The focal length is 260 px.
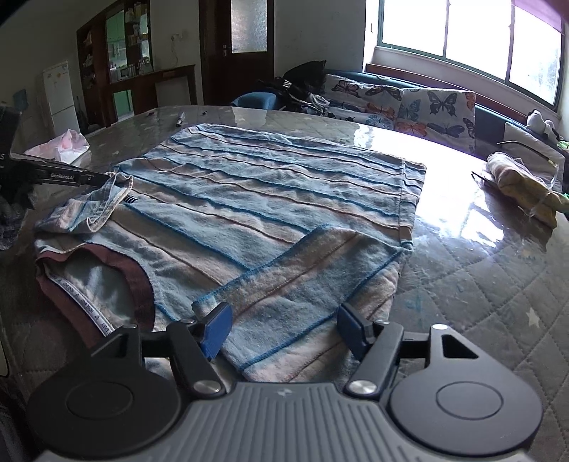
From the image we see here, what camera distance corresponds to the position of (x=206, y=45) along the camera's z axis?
2002 millimetres

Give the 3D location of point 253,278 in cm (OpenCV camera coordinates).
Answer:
(-2.2, 2.1, 19.0)

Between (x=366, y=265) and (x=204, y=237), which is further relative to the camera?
(x=204, y=237)

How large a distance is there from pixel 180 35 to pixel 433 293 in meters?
3.095

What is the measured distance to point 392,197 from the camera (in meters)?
0.276

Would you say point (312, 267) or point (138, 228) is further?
point (138, 228)

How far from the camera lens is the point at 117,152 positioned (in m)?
0.434

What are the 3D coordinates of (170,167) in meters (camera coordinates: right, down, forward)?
(-0.168, -0.121, 0.360)

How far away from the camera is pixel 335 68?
67.53 inches

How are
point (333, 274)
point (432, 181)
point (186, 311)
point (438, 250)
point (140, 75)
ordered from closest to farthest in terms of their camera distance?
point (186, 311), point (333, 274), point (438, 250), point (432, 181), point (140, 75)

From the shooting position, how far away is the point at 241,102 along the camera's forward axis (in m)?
1.403

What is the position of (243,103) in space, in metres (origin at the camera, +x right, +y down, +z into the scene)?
(-0.240, -0.856, 1.403)

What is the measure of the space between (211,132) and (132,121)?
394 mm

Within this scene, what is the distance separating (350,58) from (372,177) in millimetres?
1926

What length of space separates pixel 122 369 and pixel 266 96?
165.8 centimetres

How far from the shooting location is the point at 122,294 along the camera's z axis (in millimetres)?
178

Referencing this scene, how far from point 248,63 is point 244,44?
285 millimetres

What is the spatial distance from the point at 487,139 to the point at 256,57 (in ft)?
6.858

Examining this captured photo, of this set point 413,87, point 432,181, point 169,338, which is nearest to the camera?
point 169,338

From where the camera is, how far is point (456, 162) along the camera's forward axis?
1.340ft

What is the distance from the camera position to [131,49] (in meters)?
2.271

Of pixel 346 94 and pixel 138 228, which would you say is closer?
pixel 138 228

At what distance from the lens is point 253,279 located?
0.189 m
